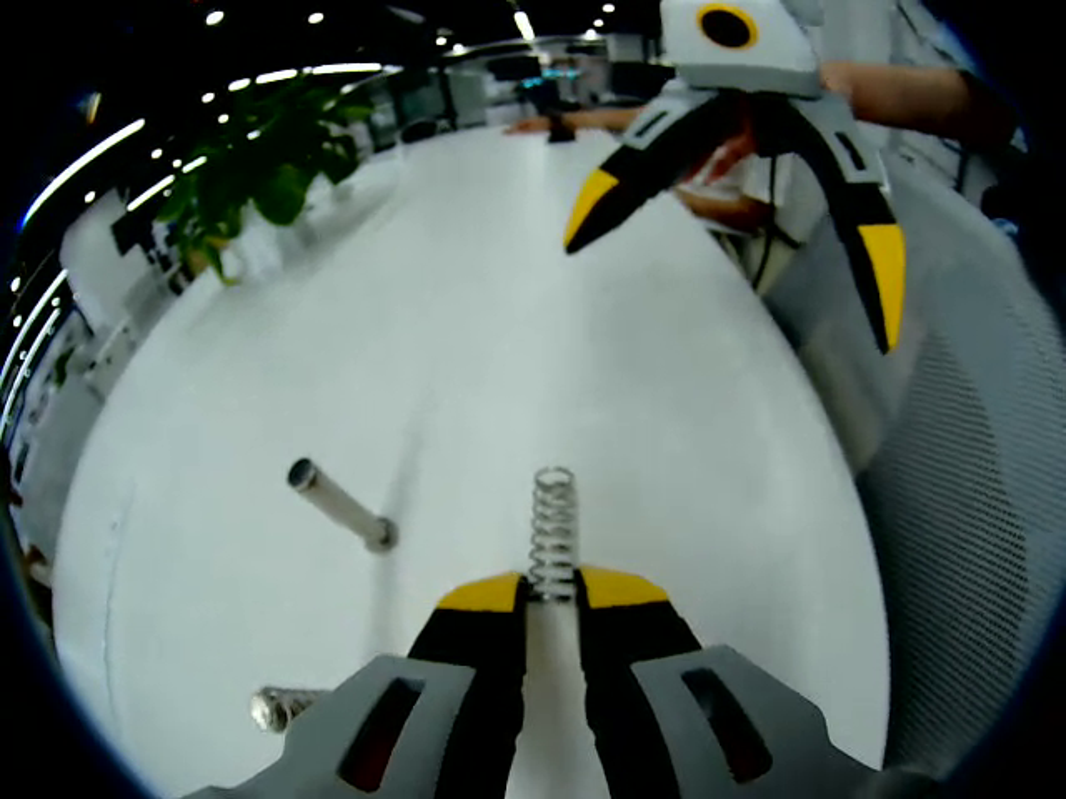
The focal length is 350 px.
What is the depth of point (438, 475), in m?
0.15
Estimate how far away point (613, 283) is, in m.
0.23
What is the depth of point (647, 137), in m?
0.14
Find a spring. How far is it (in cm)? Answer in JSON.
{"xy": [553, 556], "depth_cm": 12.3}
